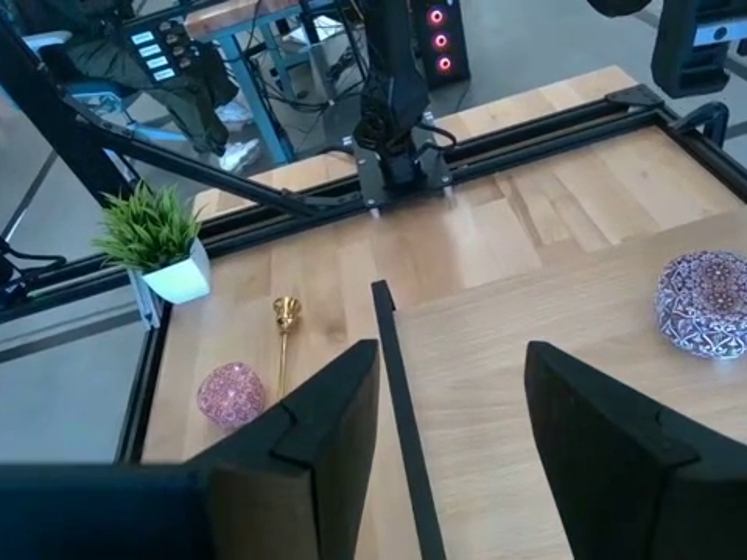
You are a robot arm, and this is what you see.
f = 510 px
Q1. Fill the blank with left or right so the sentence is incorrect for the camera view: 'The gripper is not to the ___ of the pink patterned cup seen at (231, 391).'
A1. right

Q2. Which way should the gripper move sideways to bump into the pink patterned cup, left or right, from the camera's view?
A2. left

